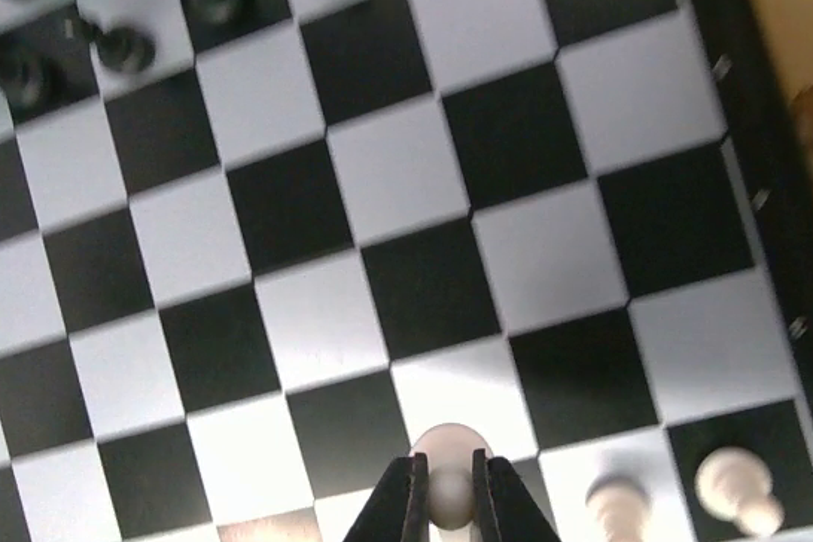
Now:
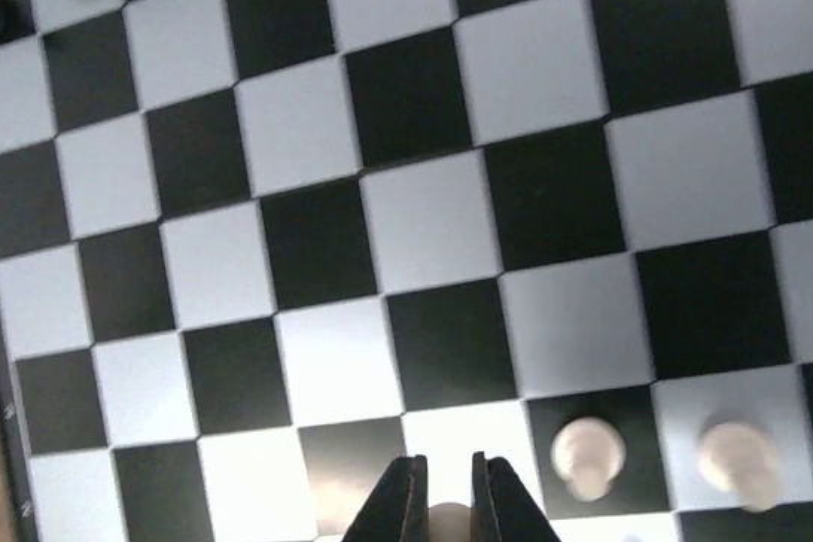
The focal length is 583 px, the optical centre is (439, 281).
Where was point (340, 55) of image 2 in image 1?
[222, 169]
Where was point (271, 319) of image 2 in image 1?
[184, 421]
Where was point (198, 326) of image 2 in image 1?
[113, 434]
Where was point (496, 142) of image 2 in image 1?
[373, 240]
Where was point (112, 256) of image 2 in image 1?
[25, 374]
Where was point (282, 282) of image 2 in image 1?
[188, 386]
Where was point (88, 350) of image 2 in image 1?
[9, 468]
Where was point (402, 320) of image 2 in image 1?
[305, 415]
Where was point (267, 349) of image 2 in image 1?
[181, 452]
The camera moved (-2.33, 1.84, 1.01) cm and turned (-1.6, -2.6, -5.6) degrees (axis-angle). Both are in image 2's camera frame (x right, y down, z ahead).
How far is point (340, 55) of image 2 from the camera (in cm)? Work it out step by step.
In image 1: (222, 169)
Lens distortion: small
Without the rotation = (222, 169) rotated by (1.6, 2.6, 5.6) degrees = (263, 135)
Shift in y = 135 − 55 = 80 px
Pixels from centre = 135 − 281 = -146 px
Depth = (focal length × move down − pixels from centre × move ahead) ÷ shift = (583 × 1.84 − (-146) × 1.01) ÷ 80 = (1072.72 − (-147.46)) ÷ 80 = 1220.18 ÷ 80 = 15.3 cm
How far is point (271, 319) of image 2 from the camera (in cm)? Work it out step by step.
In image 1: (184, 421)
Lens distortion: small
Without the rotation = (184, 421) rotated by (1.6, 2.6, 5.6) degrees = (205, 378)
Shift in x = 205 − 271 = -66 px
Pixels from centre = 205 − 439 = -234 px
Depth = (focal length × move right − pixels from centre × move ahead) ÷ shift = (583 × (-2.33) − (-234) × 1.01) ÷ (-66) = (-1358.39 − (-236.34)) ÷ (-66) = -1122.05 ÷ (-66) = 17.0 cm
